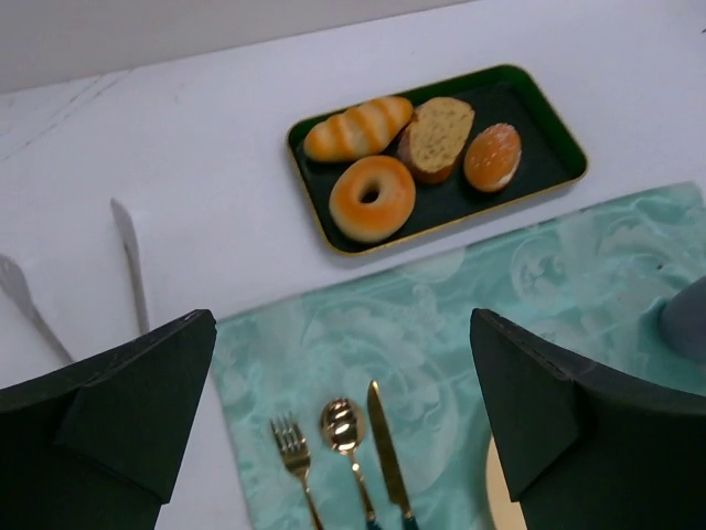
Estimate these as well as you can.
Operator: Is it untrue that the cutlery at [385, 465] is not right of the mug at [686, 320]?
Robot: no
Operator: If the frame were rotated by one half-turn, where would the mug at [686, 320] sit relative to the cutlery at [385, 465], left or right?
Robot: left
